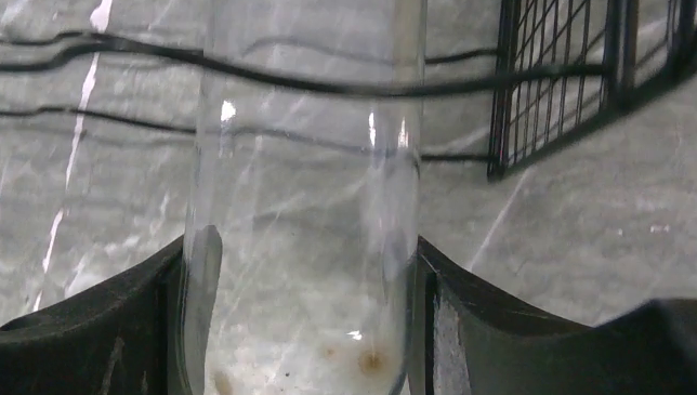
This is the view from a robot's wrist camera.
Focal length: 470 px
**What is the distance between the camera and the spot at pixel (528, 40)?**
About 202mm

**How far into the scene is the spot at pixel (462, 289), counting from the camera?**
About 94mm

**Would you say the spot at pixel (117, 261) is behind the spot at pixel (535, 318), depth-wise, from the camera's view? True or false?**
True

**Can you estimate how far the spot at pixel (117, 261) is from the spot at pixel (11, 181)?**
About 72mm

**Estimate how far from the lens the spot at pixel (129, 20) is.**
About 223mm

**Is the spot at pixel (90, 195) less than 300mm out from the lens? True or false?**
True

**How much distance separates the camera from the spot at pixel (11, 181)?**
About 226mm

